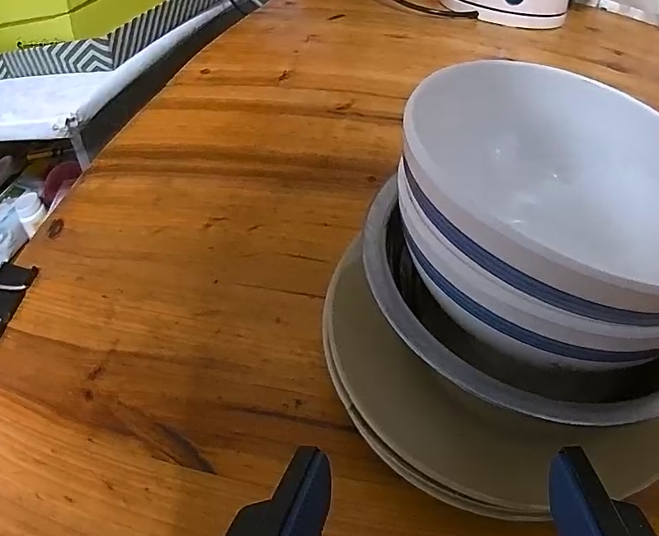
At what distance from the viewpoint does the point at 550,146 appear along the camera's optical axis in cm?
16.2

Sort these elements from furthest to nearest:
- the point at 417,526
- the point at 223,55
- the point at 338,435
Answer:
the point at 223,55, the point at 338,435, the point at 417,526

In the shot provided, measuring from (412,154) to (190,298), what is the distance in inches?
5.73

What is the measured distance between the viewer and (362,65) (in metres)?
0.385

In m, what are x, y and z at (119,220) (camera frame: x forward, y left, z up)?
(0.274, 0.122, 0.029)

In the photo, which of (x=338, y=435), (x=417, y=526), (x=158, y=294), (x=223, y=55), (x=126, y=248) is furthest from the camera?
(x=223, y=55)

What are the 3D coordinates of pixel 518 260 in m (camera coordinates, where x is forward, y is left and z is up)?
(0.104, -0.040, 0.002)

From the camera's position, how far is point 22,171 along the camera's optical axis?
2.348 ft

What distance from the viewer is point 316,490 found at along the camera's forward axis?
103mm

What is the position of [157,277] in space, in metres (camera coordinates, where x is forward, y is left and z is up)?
(0.243, 0.086, -0.003)

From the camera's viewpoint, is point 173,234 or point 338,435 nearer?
point 338,435

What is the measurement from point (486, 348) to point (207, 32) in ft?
1.817

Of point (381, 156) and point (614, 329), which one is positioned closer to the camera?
point (614, 329)

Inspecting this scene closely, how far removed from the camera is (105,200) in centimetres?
28.9

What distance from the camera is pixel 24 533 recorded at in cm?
15.9

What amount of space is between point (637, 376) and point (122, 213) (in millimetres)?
268

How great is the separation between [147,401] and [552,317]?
0.531 feet

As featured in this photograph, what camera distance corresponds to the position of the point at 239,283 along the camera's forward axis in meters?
0.236

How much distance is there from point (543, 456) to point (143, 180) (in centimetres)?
26.8

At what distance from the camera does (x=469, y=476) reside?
134 mm

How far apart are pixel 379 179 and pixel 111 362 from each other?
17.0cm

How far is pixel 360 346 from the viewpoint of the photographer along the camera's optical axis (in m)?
0.166

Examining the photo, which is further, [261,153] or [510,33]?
[510,33]
